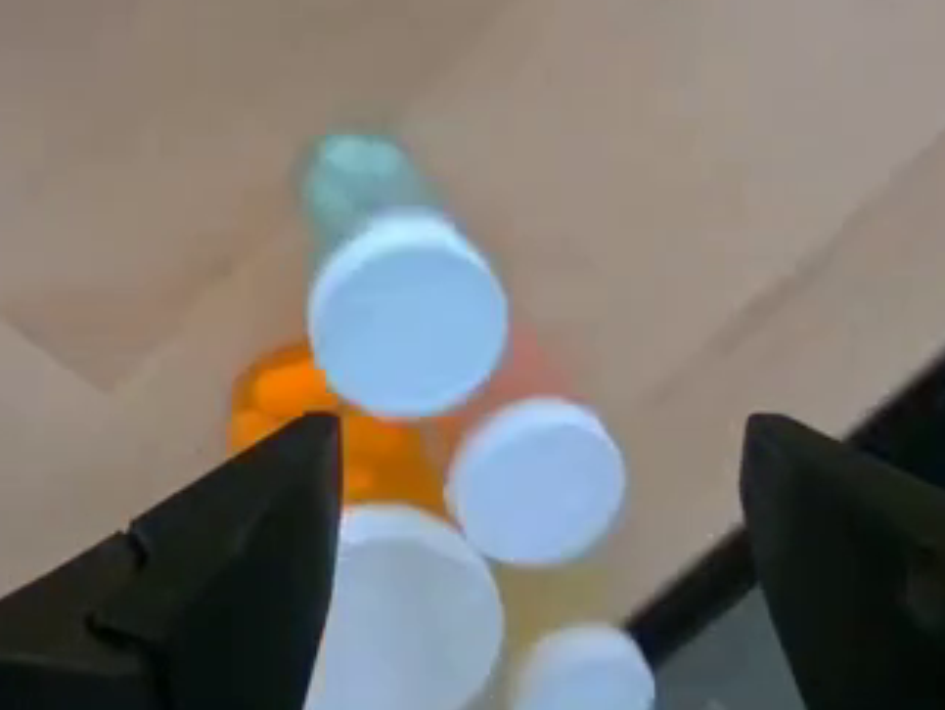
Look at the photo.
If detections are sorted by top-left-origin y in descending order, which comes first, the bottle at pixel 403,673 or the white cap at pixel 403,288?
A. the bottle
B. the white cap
A. the bottle
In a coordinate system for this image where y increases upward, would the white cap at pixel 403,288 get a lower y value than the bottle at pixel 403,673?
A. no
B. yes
A. no
